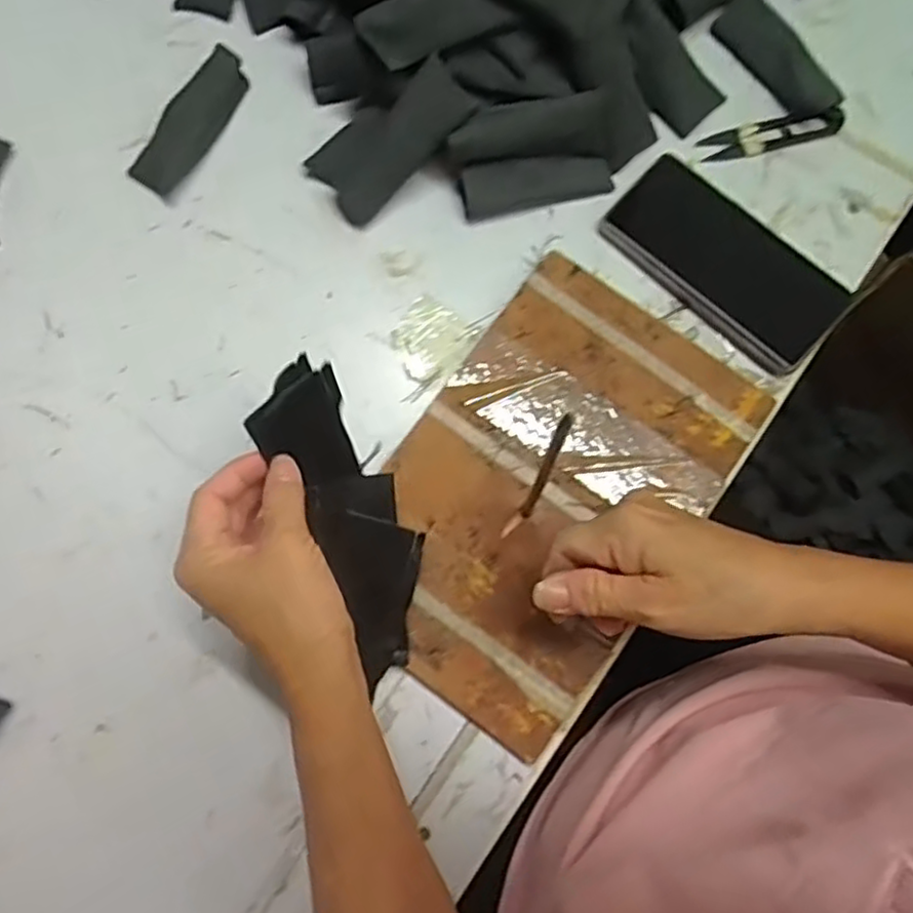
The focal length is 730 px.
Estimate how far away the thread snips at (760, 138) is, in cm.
49.0
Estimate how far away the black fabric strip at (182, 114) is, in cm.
49.7
